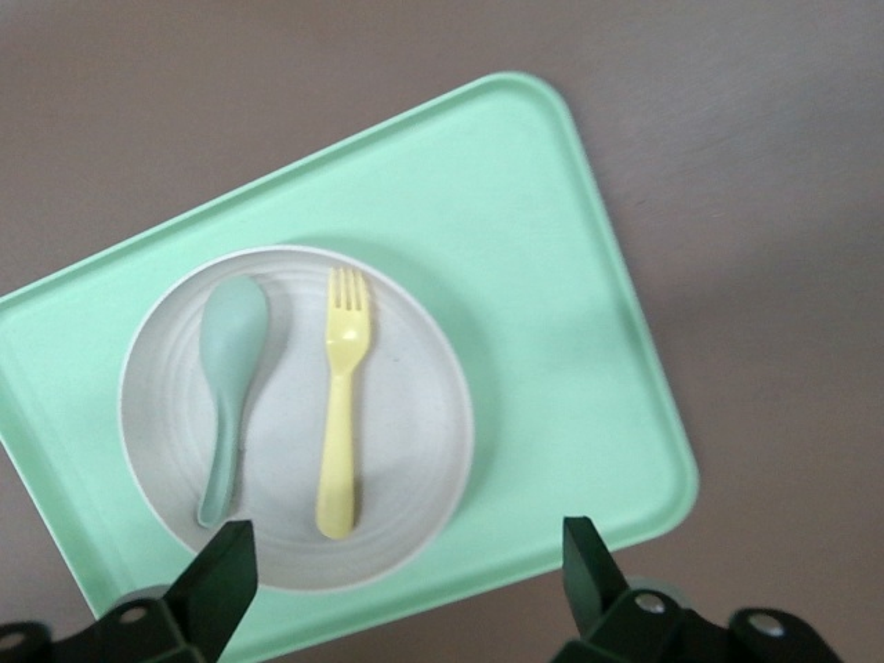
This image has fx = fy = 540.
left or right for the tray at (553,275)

Right.

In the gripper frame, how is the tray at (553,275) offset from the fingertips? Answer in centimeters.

Right by 7.0 cm; up by 7.6 cm; forward by 13.5 cm.

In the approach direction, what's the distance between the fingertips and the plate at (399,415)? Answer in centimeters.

~14.4 cm.

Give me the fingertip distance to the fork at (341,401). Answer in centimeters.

~14.9 cm.

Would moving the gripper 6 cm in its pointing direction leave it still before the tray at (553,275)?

Yes.

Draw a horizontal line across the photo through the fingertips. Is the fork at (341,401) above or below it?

Above.

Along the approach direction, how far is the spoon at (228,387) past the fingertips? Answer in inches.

~5.1 in.

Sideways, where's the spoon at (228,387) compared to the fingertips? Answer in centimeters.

Left by 10.6 cm.

